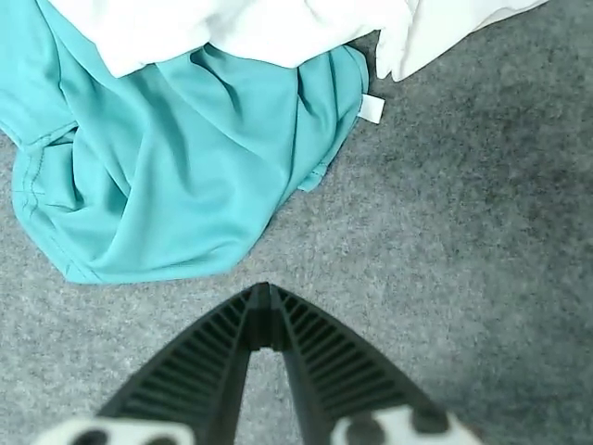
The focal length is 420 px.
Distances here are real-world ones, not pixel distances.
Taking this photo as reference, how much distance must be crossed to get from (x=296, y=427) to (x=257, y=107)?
18.3 centimetres

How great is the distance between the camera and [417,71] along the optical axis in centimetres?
21.7

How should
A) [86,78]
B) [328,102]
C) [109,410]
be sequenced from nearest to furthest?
[109,410]
[328,102]
[86,78]

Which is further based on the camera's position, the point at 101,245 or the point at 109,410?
the point at 101,245

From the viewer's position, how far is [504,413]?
24.4 cm

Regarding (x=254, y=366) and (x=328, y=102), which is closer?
(x=328, y=102)

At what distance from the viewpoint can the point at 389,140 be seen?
225mm

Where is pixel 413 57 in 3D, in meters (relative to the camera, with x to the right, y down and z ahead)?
(0.060, -0.084, 0.211)

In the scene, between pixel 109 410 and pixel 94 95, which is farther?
pixel 94 95

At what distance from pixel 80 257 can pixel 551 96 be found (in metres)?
0.273

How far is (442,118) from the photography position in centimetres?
22.0

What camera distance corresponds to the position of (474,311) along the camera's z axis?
9.27 inches

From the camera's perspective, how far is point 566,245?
0.226m

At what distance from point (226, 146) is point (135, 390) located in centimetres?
15.3

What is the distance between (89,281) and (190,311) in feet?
0.207

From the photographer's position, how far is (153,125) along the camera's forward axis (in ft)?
0.703

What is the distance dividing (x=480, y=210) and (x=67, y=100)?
0.235 m

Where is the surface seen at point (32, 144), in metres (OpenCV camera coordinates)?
(-0.153, -0.047, 0.245)

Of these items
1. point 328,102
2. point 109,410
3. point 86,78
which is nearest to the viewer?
point 109,410

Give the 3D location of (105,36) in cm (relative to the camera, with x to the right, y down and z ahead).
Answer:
(-8.7, -8.6, 19.3)

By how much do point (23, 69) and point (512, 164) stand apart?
27.7 cm

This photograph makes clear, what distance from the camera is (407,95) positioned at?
8.66 inches

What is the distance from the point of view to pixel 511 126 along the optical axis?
21.8 centimetres
